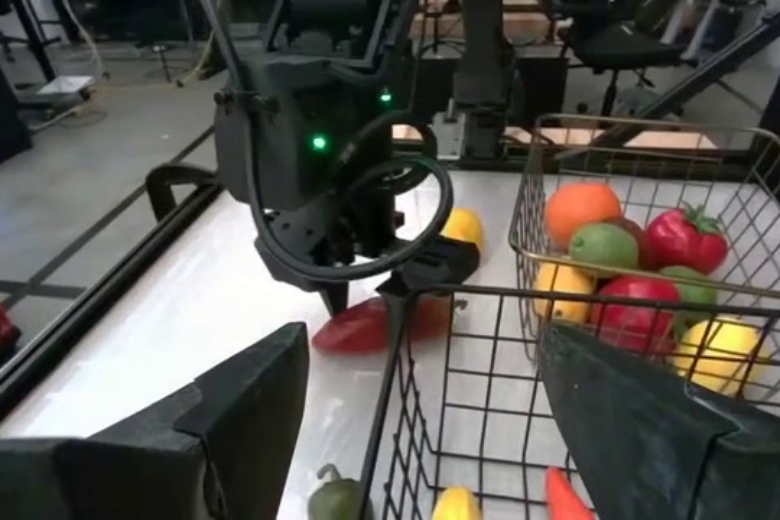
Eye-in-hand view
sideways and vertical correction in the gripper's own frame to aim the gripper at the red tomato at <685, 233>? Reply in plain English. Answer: The alignment correction needed for the red tomato at <685, 233> in the gripper's frame is 0.269m right and 0.063m down.
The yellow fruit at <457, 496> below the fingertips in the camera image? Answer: Yes.
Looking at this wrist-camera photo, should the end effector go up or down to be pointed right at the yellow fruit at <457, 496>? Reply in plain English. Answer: Down.
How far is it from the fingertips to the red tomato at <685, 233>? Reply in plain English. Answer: The fingertips are 0.418m from the red tomato at <685, 233>.
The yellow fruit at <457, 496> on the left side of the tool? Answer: No
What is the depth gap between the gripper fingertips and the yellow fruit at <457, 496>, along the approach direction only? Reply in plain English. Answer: That'd be 0.108m.
